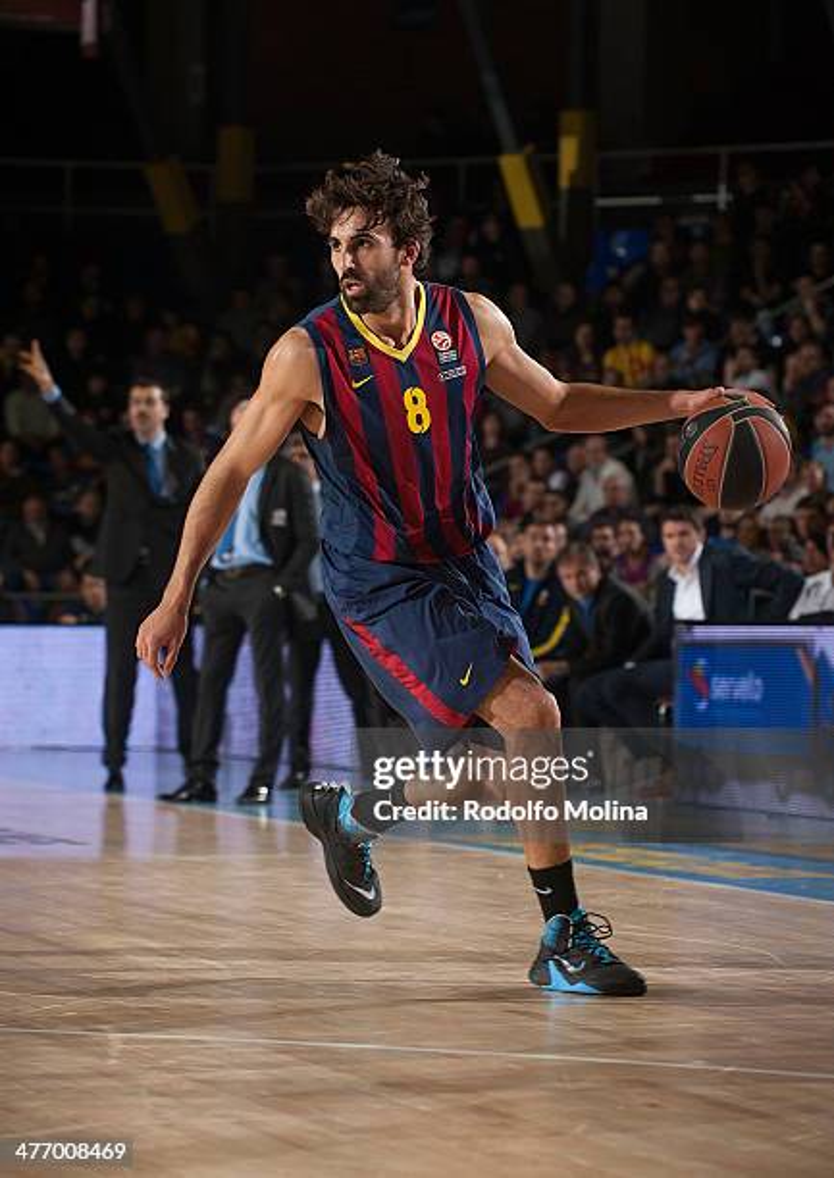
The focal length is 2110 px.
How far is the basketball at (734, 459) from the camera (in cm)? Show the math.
Edges: (735, 392), (734, 512)
Physical size ≈ 30.9 cm
Apparent size = √((735 - 734)² + (512 - 392)²) = 120 px
Depth = focal length × physical size / apparent size = 2110 × 30.9 / 120 = 543.3 cm
